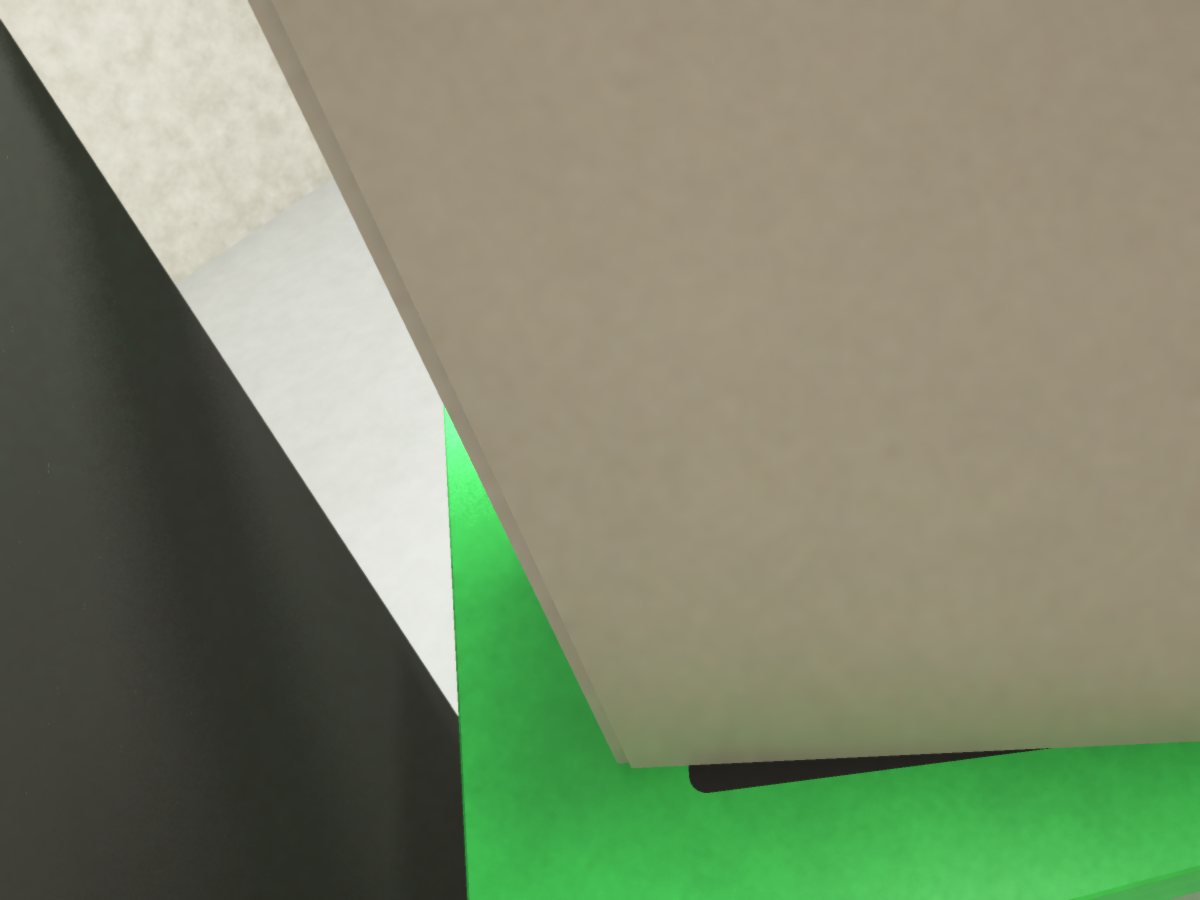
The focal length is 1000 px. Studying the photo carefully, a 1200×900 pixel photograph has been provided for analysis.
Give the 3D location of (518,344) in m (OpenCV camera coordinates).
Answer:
(-0.031, -0.040, 0.375)

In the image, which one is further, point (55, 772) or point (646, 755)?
point (55, 772)

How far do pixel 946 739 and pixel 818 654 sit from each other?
10.7cm

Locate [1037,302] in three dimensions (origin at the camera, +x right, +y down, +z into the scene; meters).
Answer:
(0.150, -0.051, 0.342)

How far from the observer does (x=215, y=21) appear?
3.049m

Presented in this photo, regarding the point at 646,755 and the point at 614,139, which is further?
the point at 646,755

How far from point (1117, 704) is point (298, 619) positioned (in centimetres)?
82.9

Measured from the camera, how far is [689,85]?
0.299 meters

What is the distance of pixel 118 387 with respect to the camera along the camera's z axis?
0.856 meters

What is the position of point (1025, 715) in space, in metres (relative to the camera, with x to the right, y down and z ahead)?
(0.222, 0.138, 0.519)

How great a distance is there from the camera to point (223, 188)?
323.3 centimetres

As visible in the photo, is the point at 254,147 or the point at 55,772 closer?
the point at 55,772

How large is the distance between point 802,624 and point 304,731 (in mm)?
698

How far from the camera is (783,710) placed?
1.759 ft

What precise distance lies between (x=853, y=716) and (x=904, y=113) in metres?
0.341

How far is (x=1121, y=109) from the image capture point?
0.293 meters

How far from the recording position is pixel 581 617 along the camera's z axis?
0.493 m

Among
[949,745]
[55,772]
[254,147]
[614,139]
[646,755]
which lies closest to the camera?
[614,139]

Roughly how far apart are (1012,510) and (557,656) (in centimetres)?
34.2

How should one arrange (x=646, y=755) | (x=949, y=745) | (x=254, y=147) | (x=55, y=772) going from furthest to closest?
1. (x=254, y=147)
2. (x=55, y=772)
3. (x=646, y=755)
4. (x=949, y=745)

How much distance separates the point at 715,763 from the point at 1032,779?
0.171m

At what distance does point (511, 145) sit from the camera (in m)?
0.318

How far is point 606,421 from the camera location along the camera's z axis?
0.399m
